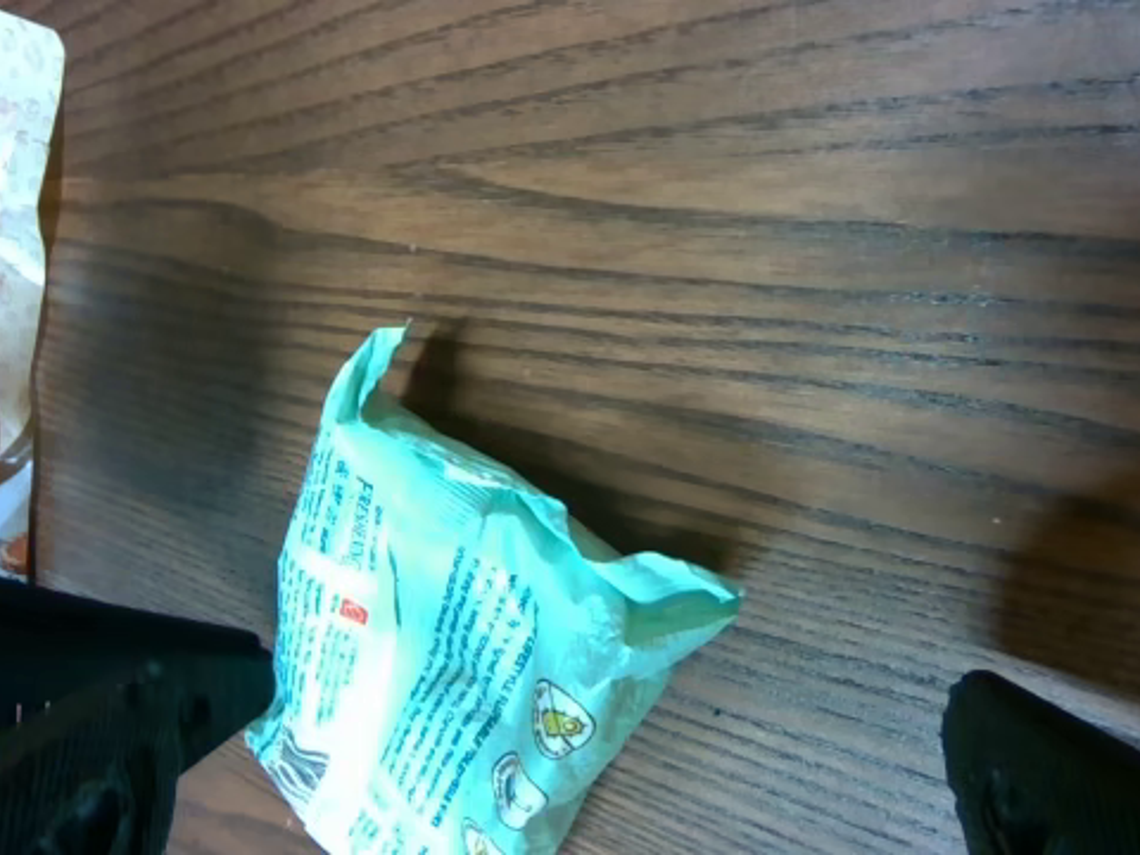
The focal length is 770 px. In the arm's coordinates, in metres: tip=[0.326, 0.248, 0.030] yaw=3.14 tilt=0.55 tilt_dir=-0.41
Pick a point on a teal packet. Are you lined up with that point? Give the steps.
Teal packet: at (483, 640)
Spot straight below the gripper: (631, 654)
Offset right in the image: about -0.026 m
Offset up in the image: about -0.005 m
Image right, in the arm's axes = (cos(yaw), sin(yaw)) = (cos(3.14), sin(3.14)) = (-1.000, 0.002)
Image up, in the arm's axes = (-sin(yaw), cos(yaw)) = (-0.002, -1.000)
Move = offset right * image right + offset up * image up = -0.026 * (-1.000, 0.002) + (-0.005) * (-0.002, -1.000) = (0.026, 0.005) m
Target = tip + move = (0.326, 0.248) + (0.026, 0.005) = (0.352, 0.253) m
Distance to move = sqrt(0.026^2 + 0.005^2) = 0.026 m
Lined up (within 0.02 m)? 0.026 >= 0.02, so no
